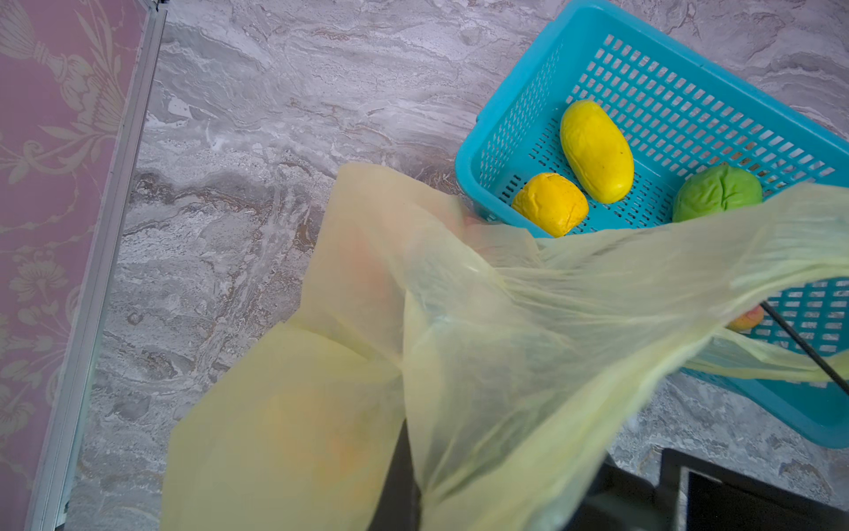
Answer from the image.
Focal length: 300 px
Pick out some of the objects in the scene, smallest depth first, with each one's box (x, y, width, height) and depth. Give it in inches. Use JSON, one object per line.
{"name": "round yellow fruit", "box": [512, 173, 77, 64], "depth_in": 11.5}
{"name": "green cabbage", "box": [673, 164, 89, 58], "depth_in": 12.0}
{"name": "yellow mango", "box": [560, 100, 74, 104], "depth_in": 12.7}
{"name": "blue plastic basket", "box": [456, 0, 393, 448], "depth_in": 12.8}

